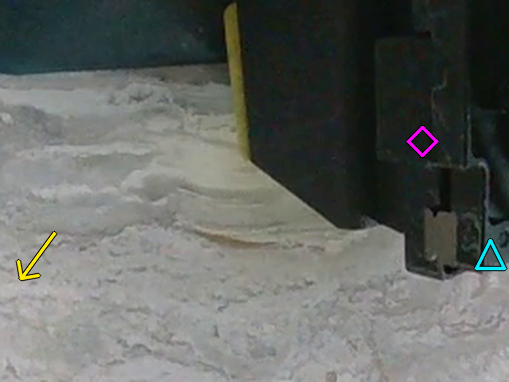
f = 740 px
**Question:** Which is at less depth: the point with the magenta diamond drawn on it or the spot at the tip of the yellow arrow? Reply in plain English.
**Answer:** The nearer one is the point with the magenta diamond drawn on it.

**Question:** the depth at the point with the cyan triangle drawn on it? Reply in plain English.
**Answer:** 0.106m or so.

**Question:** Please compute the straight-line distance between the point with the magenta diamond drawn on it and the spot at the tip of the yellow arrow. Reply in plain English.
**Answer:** That's roughly 0.090m.

